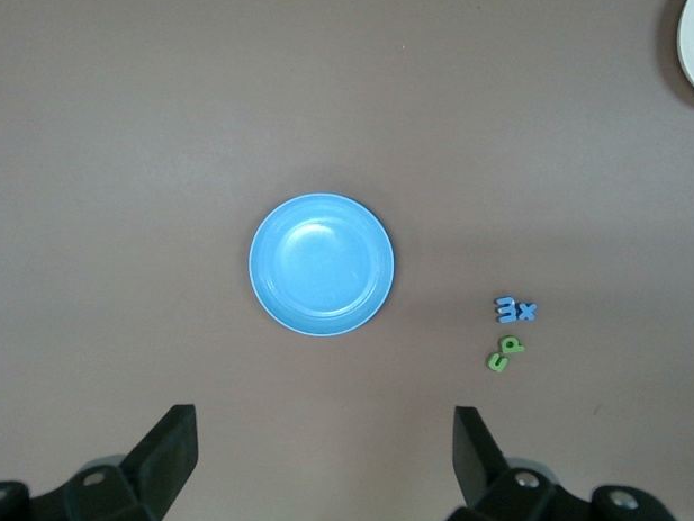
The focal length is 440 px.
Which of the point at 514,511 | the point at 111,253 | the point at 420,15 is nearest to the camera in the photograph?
the point at 514,511

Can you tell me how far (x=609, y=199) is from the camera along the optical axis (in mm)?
610

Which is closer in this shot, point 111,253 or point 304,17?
point 304,17

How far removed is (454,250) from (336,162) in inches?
8.20

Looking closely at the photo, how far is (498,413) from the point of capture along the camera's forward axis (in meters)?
0.653

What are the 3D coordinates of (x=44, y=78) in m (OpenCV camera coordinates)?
(-0.414, -0.249, 0.600)

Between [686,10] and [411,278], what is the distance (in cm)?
49.1

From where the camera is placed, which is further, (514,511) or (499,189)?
(499,189)

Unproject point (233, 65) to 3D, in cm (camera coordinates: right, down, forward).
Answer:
(-15.4, -26.4, 59.5)

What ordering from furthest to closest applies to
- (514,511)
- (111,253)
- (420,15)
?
(111,253)
(420,15)
(514,511)

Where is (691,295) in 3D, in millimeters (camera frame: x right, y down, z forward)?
(505, 51, 627)

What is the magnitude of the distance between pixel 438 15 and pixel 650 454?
0.721 metres

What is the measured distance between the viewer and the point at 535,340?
0.638m

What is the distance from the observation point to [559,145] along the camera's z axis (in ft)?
1.974

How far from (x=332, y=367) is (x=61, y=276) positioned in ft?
1.372

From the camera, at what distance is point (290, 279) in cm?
62.5

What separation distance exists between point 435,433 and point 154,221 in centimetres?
52.2

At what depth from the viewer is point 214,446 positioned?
668mm

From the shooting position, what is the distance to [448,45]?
0.587 metres

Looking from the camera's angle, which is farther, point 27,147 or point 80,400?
point 80,400

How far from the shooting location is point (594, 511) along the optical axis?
9.6 centimetres

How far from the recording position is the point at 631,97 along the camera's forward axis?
592 mm

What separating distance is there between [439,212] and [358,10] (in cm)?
29.1
